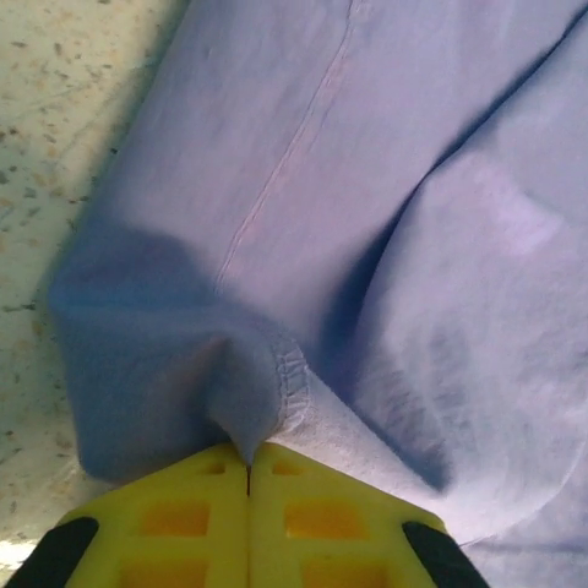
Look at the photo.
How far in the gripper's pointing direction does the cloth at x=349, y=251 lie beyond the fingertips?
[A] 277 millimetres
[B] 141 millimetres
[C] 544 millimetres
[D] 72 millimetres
D

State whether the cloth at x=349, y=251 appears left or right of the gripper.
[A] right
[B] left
A

